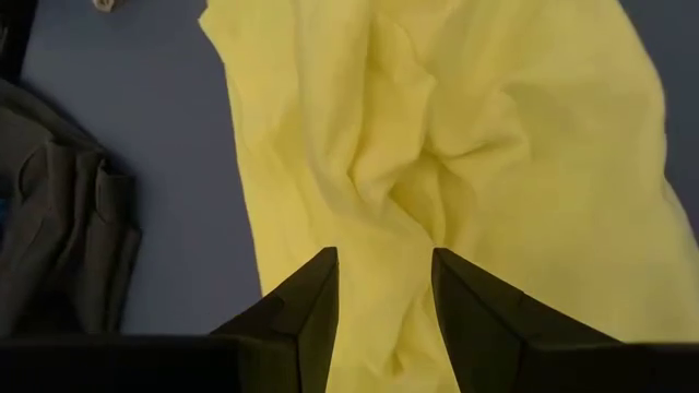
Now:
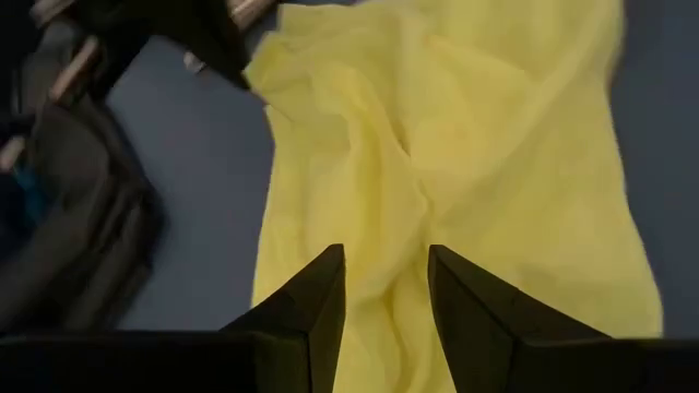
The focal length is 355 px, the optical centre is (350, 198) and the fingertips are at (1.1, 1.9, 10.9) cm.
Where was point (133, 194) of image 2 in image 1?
[95, 161]
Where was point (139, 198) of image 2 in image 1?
[100, 162]
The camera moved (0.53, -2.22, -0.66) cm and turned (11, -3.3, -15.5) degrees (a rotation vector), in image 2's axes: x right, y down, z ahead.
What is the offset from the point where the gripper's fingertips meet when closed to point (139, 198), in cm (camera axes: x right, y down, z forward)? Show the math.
Match in image 1: (100, 162)
Lens distortion: small
Corrected for the turn = (100, 162) rotated by (-11, 3.3, 15.5) degrees = (142, 170)
Disparity in y = 170 - 198 = -28 px
Pixels from centre = 170 - 198 = -28 px
Depth = (focal length × move down - pixels from centre × move ahead) / disparity = (355 × (-2.22) - (-28) × (-0.66)) / (-28) = (-788.1 - 18.48) / (-28) = -806.58 / (-28) = 28.8 cm
Right of the camera ≈ -17.3 cm
Down from the camera ≈ 0.0 cm
Offset = (right, down, depth) - fingertips = (-17.3, 0.0, 28.8) - (1.1, 1.9, 10.9) = (-18.4, -1.9, 17.9) cm
Between the fingers? no
